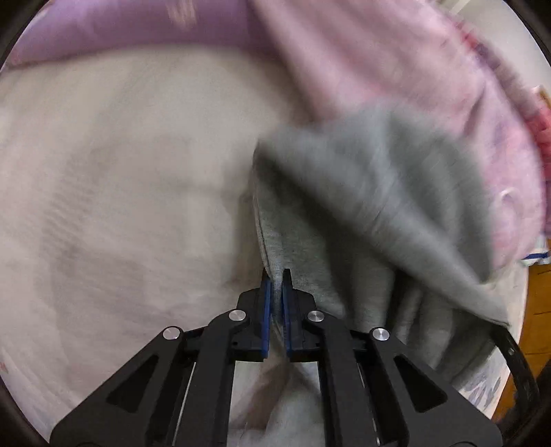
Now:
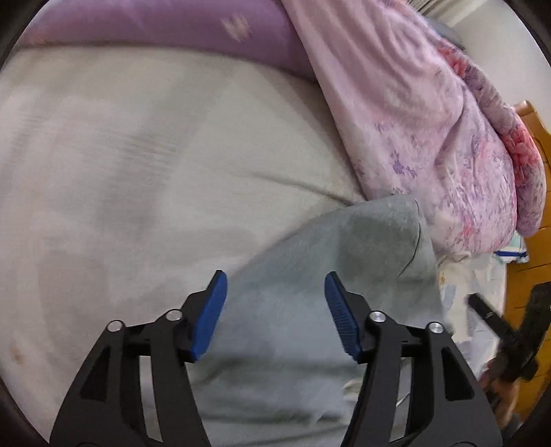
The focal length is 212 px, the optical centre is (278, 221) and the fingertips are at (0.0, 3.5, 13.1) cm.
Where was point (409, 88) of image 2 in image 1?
[411, 56]
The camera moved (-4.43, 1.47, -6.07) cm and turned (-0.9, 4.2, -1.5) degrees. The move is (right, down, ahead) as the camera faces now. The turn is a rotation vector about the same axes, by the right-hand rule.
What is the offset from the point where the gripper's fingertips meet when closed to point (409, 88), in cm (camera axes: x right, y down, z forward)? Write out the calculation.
In image 1: (411, 56)
Lens distortion: too large to triangulate
Depth by eye ≈ 18.8 cm
Right of the camera ≈ 16.5 cm
Down from the camera ≈ -16.7 cm
Offset = (right, down, depth) - fingertips = (16.5, -16.7, 18.8) - (0.0, 3.5, 13.1) = (16.5, -20.2, 5.7) cm
Is that point where the fingertips would close? no
